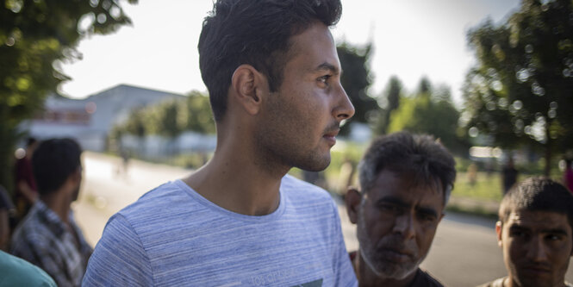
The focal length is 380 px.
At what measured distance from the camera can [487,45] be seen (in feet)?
8.68

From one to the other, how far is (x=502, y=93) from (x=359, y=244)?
4.04 feet

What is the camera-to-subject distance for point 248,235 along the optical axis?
135cm

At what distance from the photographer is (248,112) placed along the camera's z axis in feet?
4.62

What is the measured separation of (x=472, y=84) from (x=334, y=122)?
1.73 metres

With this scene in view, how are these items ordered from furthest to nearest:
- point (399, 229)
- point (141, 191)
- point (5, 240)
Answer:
point (141, 191), point (5, 240), point (399, 229)

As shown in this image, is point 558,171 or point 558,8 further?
point 558,171

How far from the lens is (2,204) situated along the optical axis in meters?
3.24

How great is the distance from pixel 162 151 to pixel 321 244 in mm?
48330

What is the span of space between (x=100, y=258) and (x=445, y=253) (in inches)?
303

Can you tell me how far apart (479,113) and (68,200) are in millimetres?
3107

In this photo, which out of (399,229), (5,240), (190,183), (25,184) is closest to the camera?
(190,183)

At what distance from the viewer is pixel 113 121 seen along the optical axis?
57125 mm

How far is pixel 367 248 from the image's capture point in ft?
6.78

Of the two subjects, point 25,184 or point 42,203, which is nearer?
point 42,203

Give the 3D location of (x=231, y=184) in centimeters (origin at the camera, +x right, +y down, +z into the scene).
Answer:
(-20, 15, 141)

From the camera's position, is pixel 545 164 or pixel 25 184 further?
pixel 25 184

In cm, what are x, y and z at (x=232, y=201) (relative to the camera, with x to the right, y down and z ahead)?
(-20, 21, 139)

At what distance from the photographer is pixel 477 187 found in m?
15.1

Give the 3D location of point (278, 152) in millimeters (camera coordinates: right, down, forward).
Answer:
(-28, 34, 1382)

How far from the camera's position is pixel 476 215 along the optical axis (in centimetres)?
1199

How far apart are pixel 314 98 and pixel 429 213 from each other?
1095mm

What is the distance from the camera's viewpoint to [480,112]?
2701 mm
